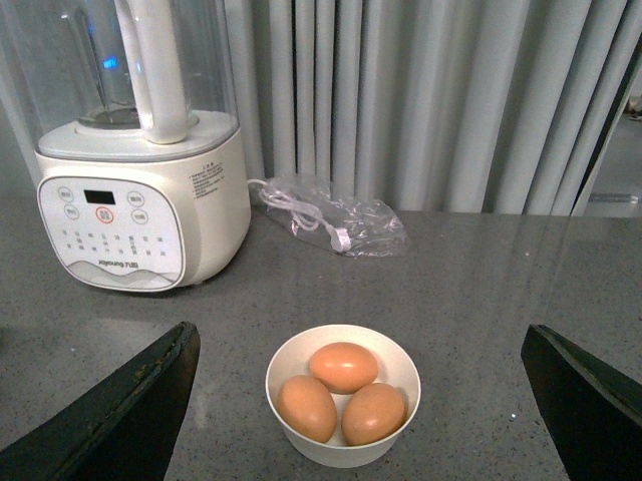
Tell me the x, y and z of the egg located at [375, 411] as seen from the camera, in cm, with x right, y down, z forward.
(3.8, 11.8, 28.3)
